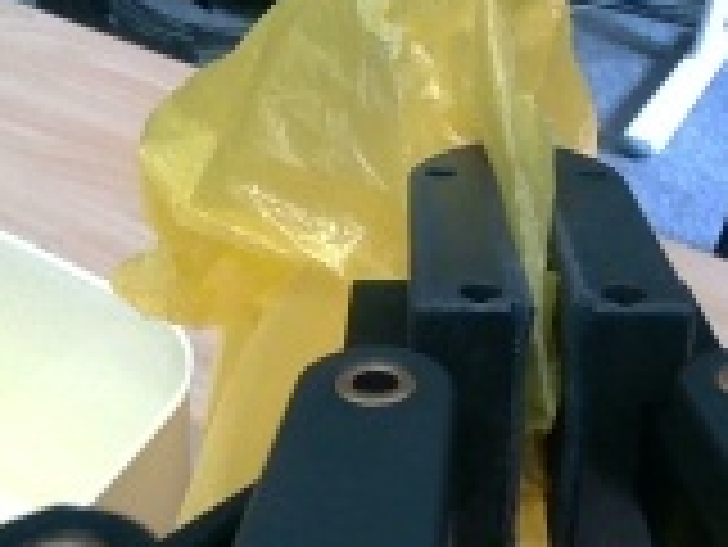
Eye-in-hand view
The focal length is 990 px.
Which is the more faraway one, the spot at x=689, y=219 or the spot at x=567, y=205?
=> The spot at x=689, y=219
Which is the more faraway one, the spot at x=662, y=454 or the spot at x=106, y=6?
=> The spot at x=106, y=6
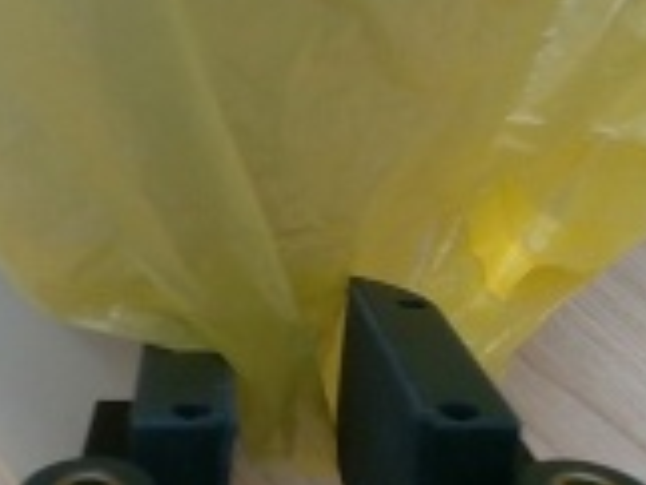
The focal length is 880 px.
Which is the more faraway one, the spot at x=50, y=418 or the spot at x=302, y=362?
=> The spot at x=50, y=418
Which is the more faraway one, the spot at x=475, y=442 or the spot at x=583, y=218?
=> The spot at x=583, y=218
